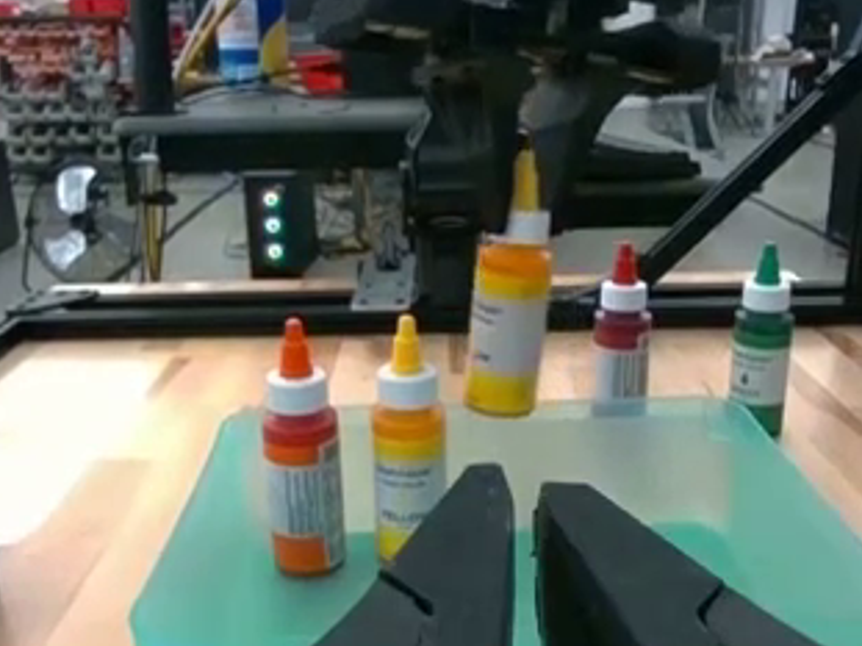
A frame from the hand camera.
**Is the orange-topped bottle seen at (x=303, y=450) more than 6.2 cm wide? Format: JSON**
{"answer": false}

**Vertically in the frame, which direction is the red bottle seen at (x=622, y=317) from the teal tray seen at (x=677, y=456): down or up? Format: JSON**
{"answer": "up"}

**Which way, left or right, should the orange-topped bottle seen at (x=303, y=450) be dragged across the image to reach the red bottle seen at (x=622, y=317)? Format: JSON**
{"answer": "right"}

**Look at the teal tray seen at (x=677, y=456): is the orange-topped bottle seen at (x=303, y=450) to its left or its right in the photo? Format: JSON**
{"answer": "left"}

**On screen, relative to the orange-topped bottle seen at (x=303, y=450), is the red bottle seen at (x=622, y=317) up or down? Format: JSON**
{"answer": "up"}

